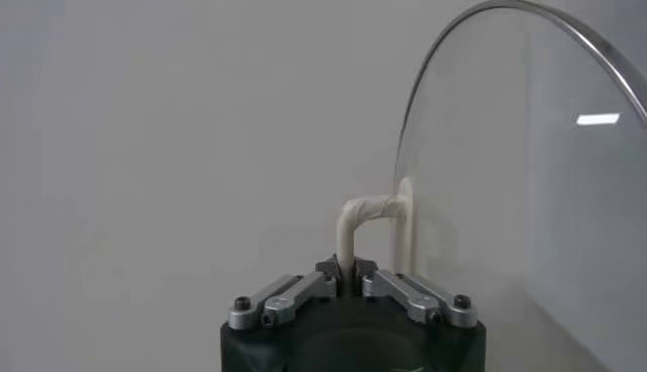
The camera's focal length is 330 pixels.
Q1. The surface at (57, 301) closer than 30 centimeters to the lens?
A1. no

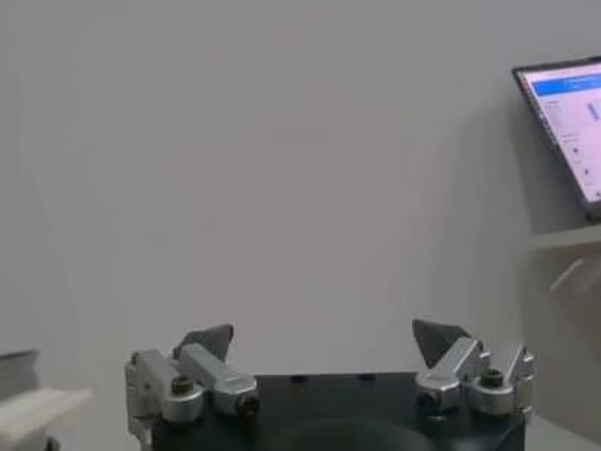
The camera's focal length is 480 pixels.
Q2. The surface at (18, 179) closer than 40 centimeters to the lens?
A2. no

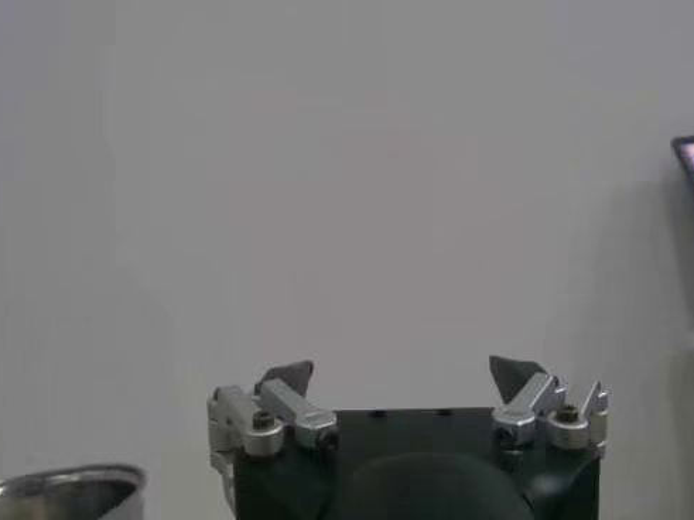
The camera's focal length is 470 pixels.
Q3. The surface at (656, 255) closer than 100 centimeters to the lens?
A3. yes

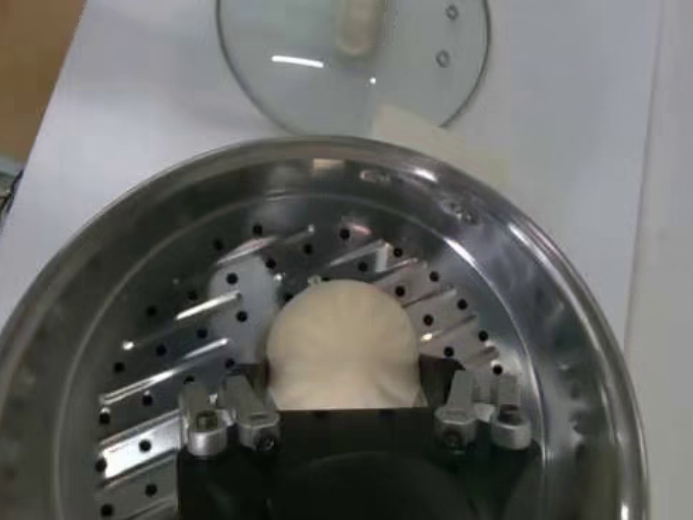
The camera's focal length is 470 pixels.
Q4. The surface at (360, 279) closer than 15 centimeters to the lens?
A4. no

